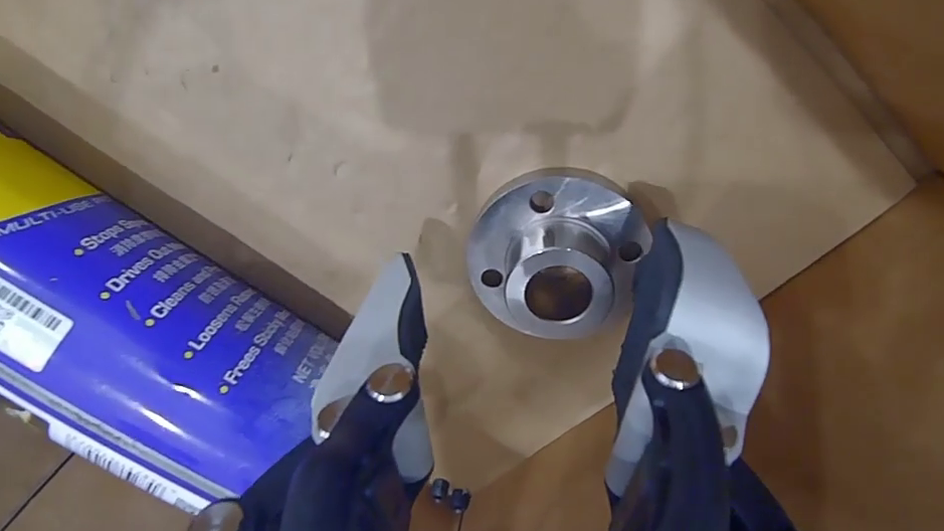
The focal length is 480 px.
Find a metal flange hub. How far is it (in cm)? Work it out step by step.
Pixel: (552, 259)
Endpoints: (520, 332), (588, 172)
Apparent size = √((588 − 520)² + (332 − 172)²) = 174 px
Real size ≈ 5.2 cm
Depth = focal length × real size / apparent size = 480 × 5.2 / 174 = 14.3 cm
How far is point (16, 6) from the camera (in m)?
0.126
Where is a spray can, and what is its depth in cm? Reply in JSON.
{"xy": [57, 313], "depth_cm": 11.2}
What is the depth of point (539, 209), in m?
0.137
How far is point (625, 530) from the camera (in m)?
0.070
